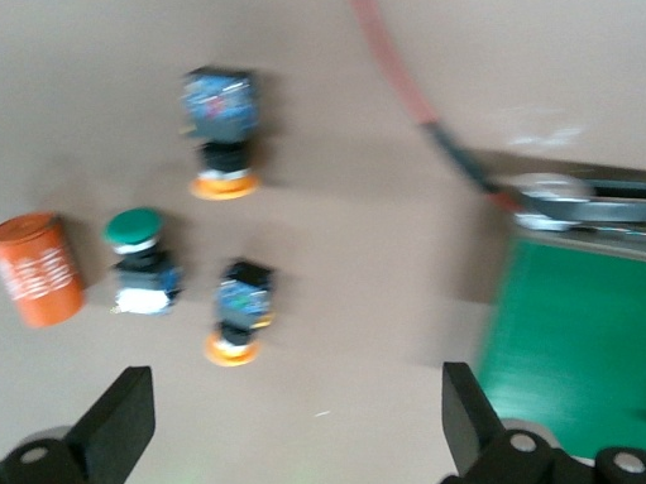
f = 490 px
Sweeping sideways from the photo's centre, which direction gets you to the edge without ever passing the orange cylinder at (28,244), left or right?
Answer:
Right.
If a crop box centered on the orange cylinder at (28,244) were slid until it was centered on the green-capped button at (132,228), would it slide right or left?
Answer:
Right.
